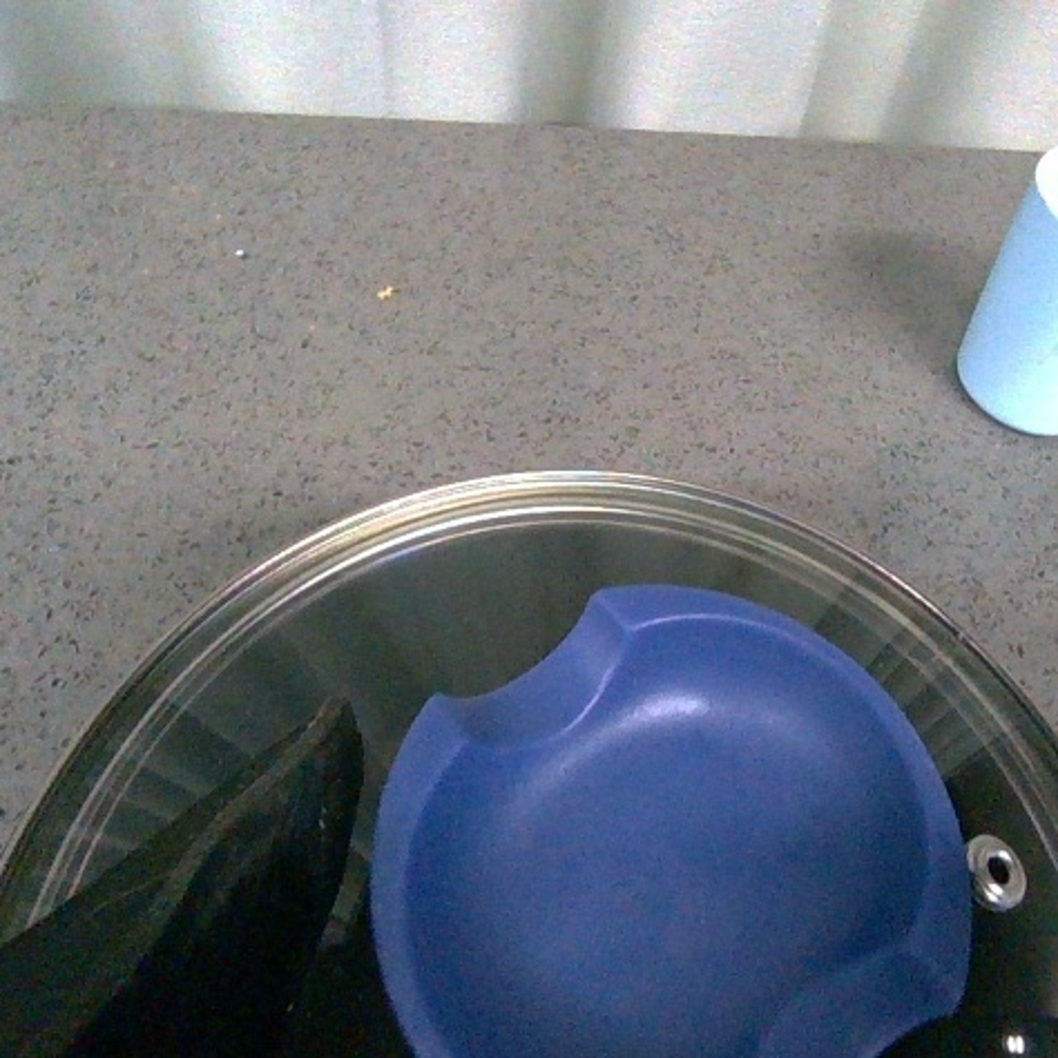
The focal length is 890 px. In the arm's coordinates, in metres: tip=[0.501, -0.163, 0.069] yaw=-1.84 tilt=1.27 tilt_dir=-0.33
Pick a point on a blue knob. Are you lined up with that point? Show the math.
Blue knob: at (661, 835)
Going straight down, the gripper lands at: (705, 736)
Error right in the image ≈ -0.005 m
Error up in the image ≈ -0.012 m
Image right, in the arm's axes = (cos(yaw), sin(yaw)) = (cos(-1.84), sin(-1.84)) = (-0.266, -0.964)
Image up, in the arm's axes = (-sin(yaw), cos(yaw)) = (0.964, -0.266)
Move = error right · image right + error up · image up = -0.005 · (-0.266, -0.964) + (-0.012) · (0.964, -0.266) = (-0.010, 0.008) m
New position = tip + move = (0.501, -0.163) + (-0.010, 0.008) = (0.491, -0.155) m
Distance to move = √((-0.010)² + 0.008²) = 0.013 m
Lined up (within 0.02 m)? 0.013 < 0.02, so yes
